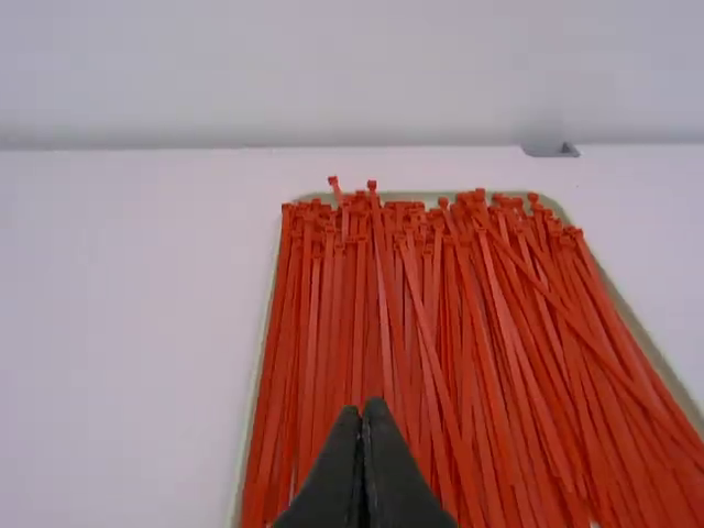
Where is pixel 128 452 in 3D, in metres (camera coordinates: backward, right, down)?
(-0.236, -0.129, 0.102)

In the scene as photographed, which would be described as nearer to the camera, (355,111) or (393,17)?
(393,17)

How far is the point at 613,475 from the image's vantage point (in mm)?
223

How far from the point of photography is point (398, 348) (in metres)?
0.28

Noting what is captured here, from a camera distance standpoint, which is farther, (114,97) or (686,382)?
(114,97)

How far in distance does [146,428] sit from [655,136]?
25.61 inches

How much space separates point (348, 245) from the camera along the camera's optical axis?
1.158 feet

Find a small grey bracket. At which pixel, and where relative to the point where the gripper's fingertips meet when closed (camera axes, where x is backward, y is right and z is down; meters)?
(549, 150), offset (-0.455, 0.242, -0.187)

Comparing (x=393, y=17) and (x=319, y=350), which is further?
(x=393, y=17)

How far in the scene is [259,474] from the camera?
22.3cm

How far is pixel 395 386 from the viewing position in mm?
260

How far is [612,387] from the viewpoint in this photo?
26.3cm

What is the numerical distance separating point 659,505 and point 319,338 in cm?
20.6

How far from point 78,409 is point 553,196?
444 millimetres

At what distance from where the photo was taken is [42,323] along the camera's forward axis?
11.99 inches

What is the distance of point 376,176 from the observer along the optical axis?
1.545ft

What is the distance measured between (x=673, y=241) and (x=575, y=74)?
236 mm

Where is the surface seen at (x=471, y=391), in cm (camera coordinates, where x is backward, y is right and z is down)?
(-25.6, 6.6, 7.3)
